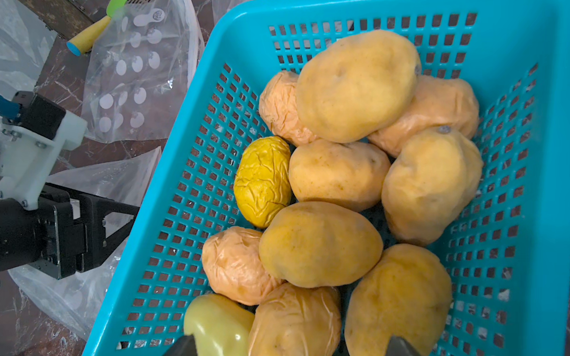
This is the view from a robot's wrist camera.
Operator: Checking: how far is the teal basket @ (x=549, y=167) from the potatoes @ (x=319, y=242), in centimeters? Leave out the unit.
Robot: 12.5
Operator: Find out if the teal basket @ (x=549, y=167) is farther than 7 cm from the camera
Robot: yes
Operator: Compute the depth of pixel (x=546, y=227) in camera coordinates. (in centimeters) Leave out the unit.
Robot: 11.8
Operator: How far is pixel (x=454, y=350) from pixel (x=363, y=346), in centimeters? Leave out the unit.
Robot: 5.7
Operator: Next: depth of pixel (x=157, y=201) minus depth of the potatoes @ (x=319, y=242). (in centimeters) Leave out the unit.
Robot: 3.3
